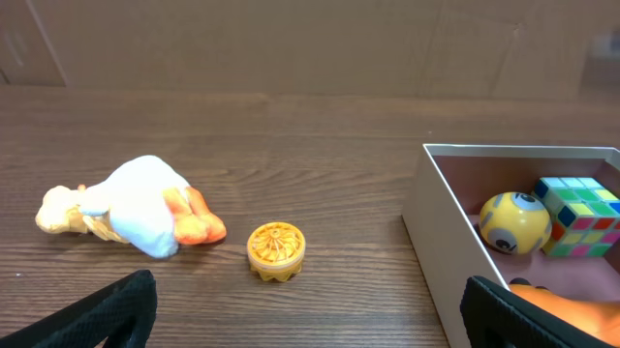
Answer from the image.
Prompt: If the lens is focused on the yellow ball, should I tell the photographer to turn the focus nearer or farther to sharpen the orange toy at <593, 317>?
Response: Nearer.

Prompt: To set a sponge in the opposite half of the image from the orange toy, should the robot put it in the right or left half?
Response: Left.

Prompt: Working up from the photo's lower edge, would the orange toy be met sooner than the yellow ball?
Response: Yes.

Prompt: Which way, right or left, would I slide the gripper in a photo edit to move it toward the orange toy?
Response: Right.

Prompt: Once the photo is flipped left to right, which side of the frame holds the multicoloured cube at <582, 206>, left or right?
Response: Left.

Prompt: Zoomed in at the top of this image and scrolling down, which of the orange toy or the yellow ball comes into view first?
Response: The yellow ball.

